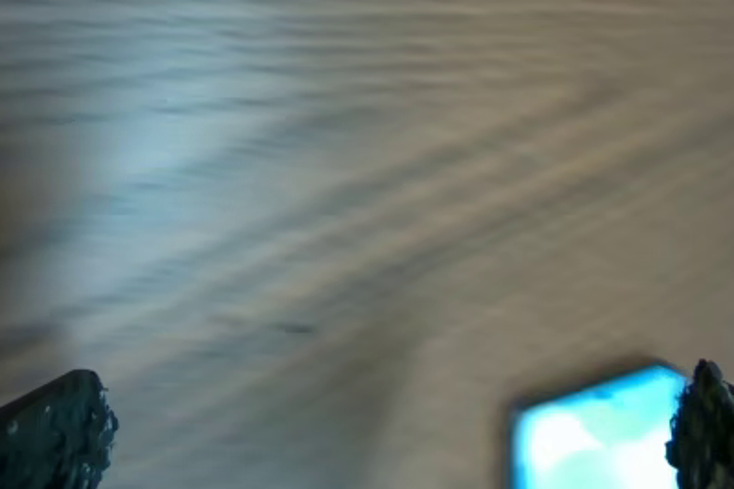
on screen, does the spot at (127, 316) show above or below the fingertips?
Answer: The spot at (127, 316) appears above the fingertips in the 2D image.
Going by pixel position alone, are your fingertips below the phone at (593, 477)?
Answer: No.
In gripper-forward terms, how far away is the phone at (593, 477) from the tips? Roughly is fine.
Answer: Looking down the gripper's axis, the fingertips are behind the phone at (593, 477) by 0.06 meters.
